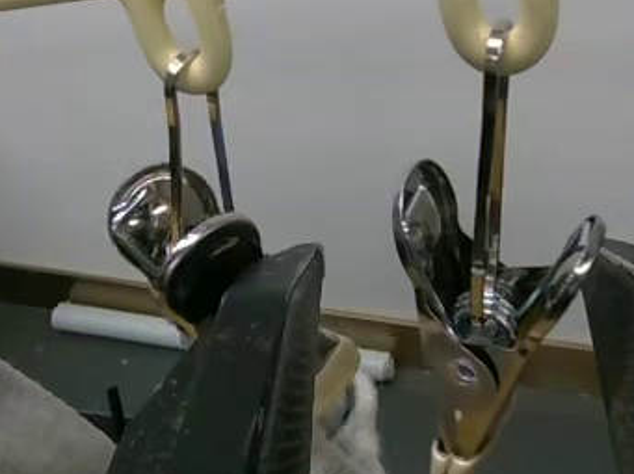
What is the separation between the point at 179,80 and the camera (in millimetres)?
140

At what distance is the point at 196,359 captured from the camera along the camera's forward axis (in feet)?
0.25

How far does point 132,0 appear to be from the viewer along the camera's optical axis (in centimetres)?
13.2

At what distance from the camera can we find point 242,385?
70 millimetres

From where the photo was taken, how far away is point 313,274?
0.328 feet

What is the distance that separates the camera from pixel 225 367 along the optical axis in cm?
7.3

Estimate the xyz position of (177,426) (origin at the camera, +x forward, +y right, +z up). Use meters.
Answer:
(0.068, -0.012, -0.017)

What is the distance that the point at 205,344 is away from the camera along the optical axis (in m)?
0.08

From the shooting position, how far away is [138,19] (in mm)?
134

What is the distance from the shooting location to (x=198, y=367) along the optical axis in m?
0.07
